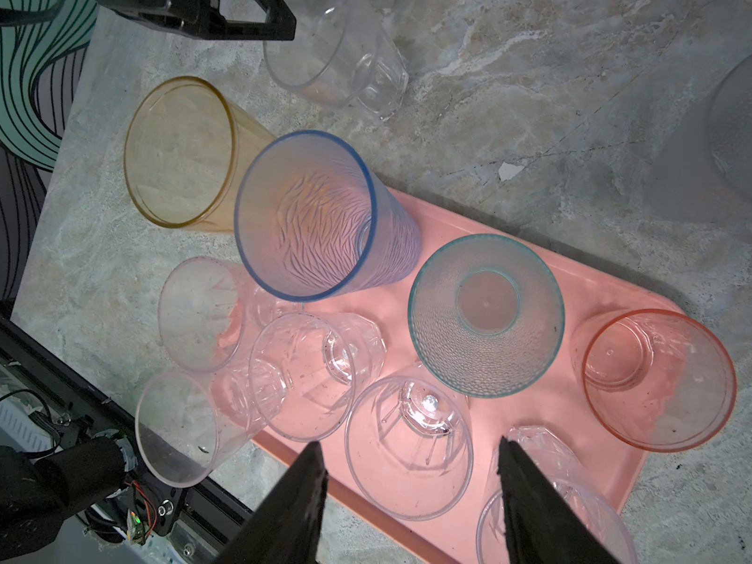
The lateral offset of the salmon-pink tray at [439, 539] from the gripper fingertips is 29 mm right.
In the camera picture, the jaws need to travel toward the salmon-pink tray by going down.
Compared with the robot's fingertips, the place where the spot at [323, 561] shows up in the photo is lower.
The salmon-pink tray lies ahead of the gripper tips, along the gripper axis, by 95 mm.
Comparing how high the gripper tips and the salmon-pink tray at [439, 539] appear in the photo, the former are higher.
